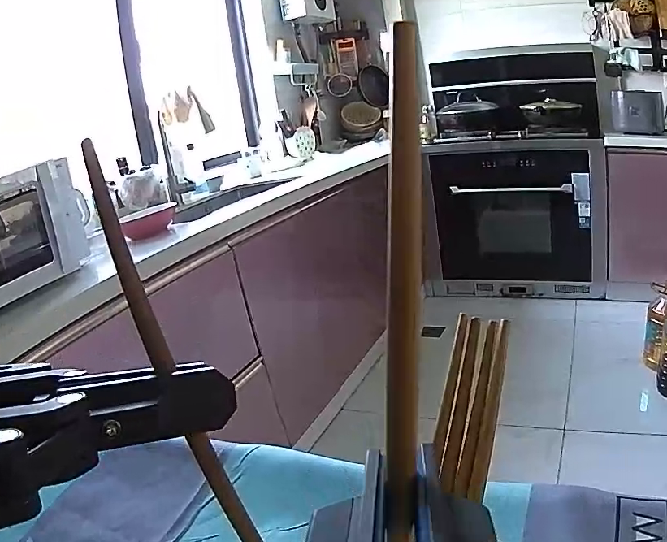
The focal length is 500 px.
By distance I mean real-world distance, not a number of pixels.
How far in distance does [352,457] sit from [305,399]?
0.229 meters

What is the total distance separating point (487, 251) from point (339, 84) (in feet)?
4.048

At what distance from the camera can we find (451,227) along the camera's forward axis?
235.4 cm

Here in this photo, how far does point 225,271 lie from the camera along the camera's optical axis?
3.863 ft

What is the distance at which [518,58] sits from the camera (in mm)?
2300

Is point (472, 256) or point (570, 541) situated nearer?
point (570, 541)

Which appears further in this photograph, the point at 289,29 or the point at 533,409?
the point at 289,29

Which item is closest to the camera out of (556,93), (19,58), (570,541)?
(570,541)

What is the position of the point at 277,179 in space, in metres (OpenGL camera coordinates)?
(-0.215, 0.346, -1.869)

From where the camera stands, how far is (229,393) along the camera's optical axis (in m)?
0.139

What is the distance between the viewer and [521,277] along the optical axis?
228.0 cm

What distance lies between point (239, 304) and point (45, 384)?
1102 millimetres

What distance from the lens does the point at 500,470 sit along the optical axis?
1.269 metres

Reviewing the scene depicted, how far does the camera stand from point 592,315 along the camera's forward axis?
2.000m

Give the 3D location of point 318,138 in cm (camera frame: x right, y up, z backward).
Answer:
(-8.9, 68.1, -251.0)

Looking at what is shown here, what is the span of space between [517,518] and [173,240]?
948mm

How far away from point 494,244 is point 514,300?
291 mm

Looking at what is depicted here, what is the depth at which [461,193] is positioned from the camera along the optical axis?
227.7 centimetres

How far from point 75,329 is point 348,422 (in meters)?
1.059

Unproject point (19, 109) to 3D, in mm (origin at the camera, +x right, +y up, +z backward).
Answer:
(-988, 536, -1285)

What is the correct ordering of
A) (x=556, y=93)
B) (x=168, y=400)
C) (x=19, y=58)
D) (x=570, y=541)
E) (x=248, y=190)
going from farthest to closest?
(x=556, y=93)
(x=248, y=190)
(x=19, y=58)
(x=570, y=541)
(x=168, y=400)

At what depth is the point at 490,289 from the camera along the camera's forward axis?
7.796ft
